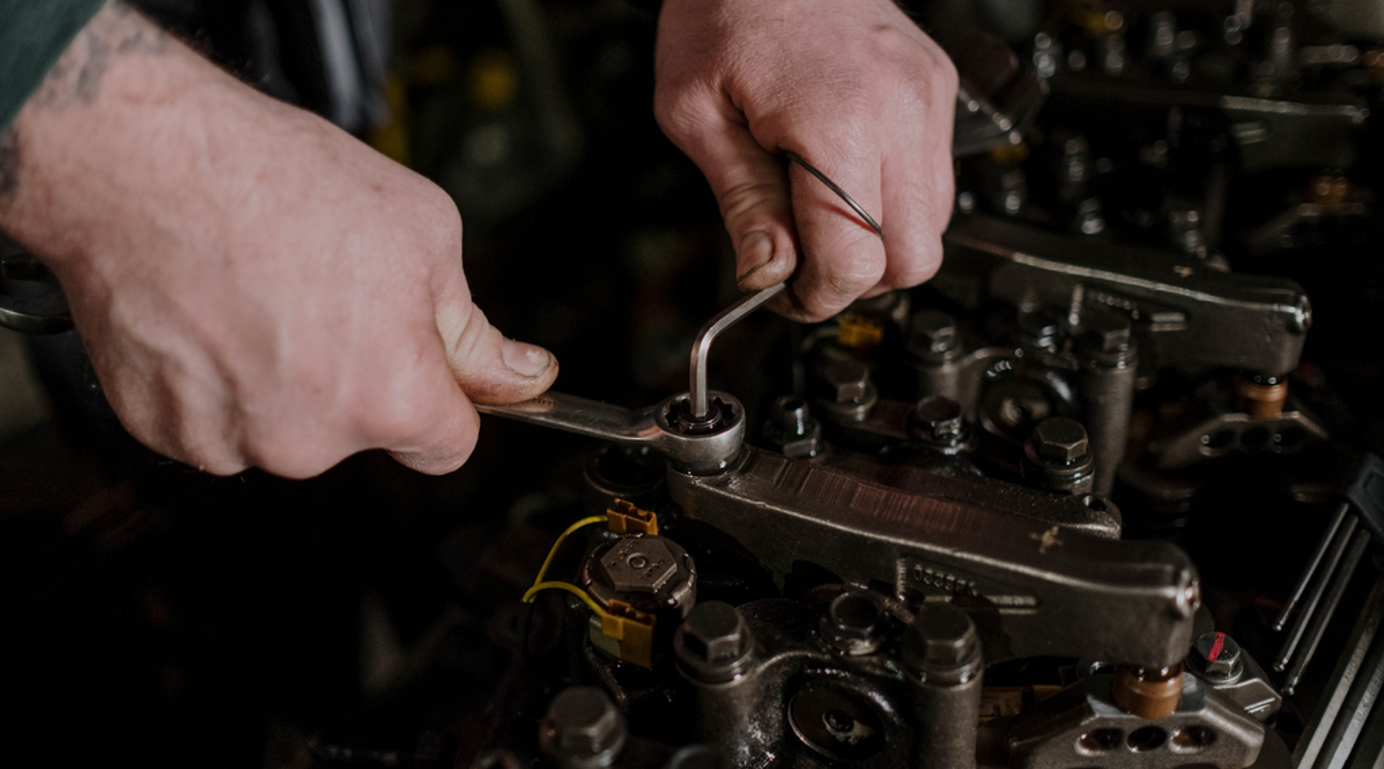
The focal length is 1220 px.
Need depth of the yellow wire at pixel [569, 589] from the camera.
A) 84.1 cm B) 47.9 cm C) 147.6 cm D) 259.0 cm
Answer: B)
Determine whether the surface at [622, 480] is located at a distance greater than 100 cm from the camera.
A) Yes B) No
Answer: B)
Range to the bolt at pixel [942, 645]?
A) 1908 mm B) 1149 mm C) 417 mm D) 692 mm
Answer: C)
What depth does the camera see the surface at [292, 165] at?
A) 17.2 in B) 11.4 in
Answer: A)
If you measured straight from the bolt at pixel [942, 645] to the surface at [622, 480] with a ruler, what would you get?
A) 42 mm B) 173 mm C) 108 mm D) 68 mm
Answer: B)
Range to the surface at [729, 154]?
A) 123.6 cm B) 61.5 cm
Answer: B)
